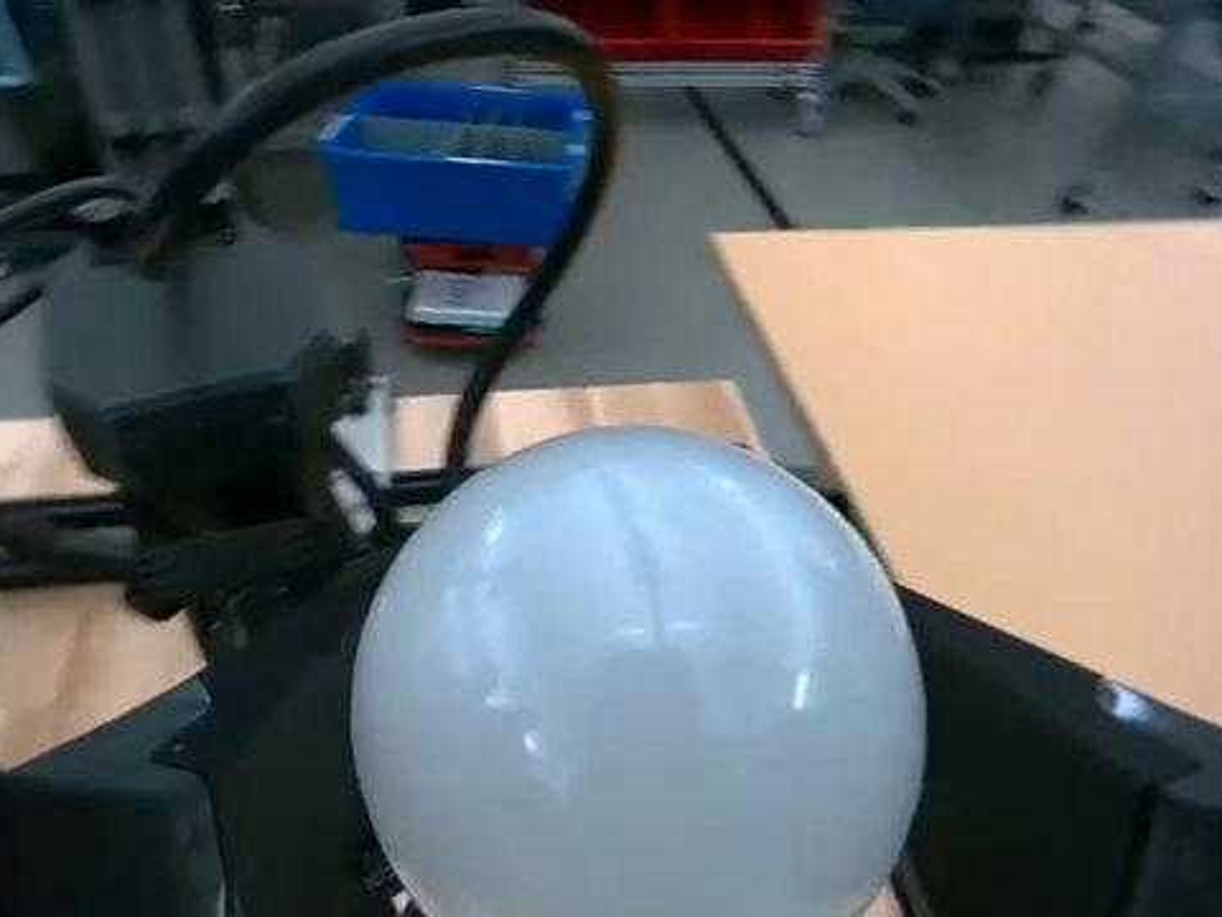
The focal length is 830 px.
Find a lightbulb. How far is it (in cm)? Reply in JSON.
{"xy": [635, 668], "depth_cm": 7.4}
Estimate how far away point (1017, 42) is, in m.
3.50
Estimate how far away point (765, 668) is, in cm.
7.4
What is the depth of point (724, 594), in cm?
7.7
